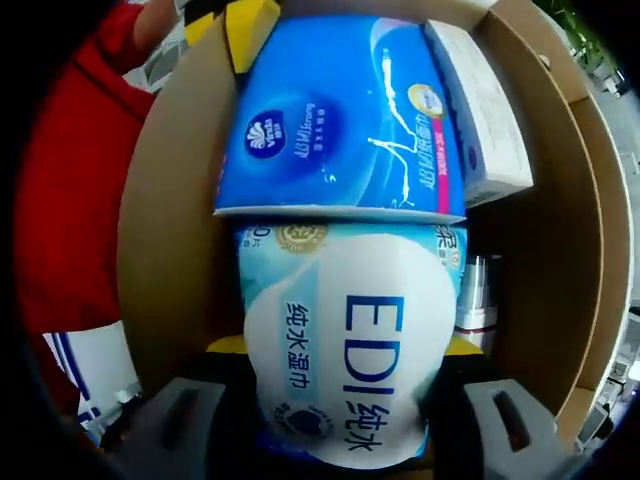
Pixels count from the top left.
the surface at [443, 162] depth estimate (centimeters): 6.3
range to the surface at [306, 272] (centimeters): 6.7
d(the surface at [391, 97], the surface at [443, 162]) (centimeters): 3.1
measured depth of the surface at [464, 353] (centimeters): 7.1
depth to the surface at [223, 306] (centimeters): 8.9
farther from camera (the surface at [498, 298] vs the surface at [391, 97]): surface at [498, 298]
